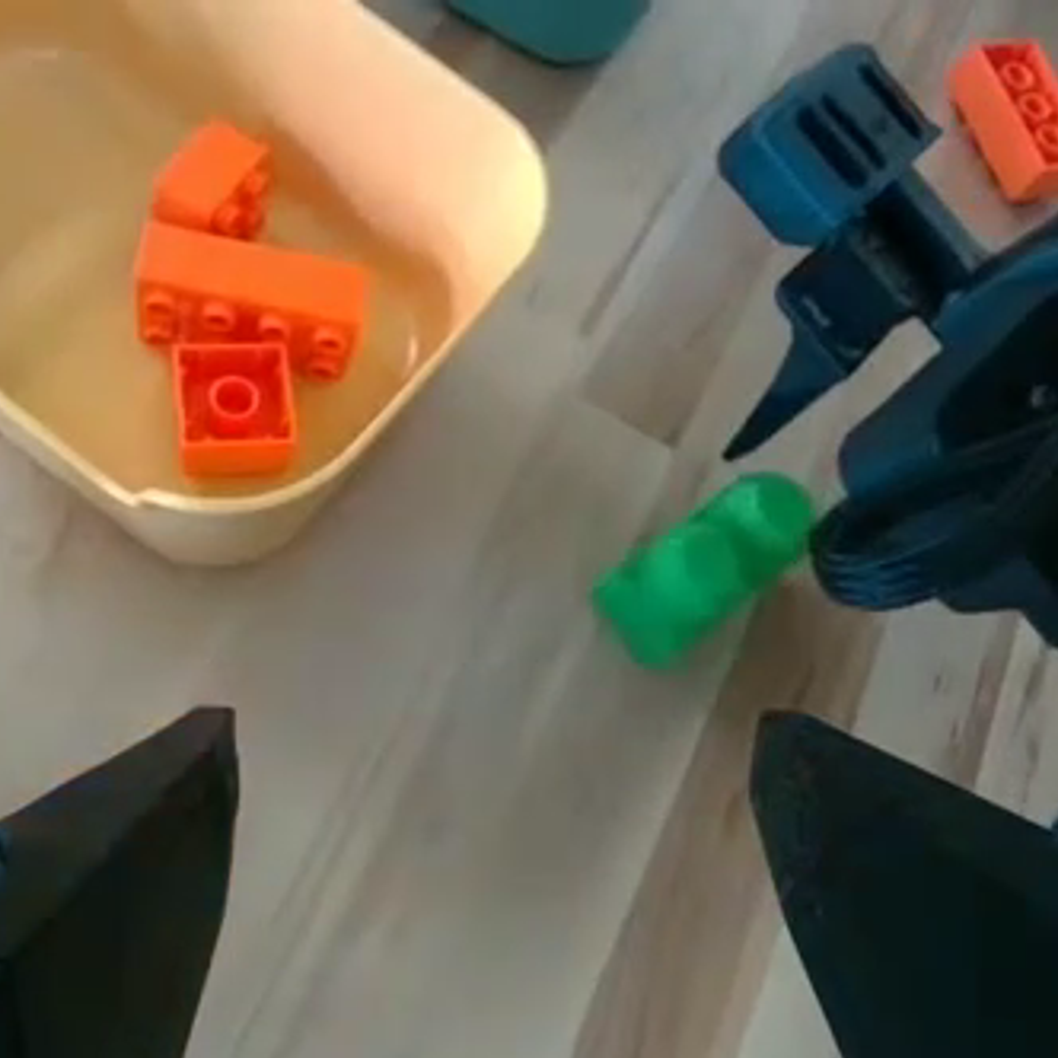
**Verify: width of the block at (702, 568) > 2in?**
no

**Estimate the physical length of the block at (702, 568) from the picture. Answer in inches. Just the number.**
2.8

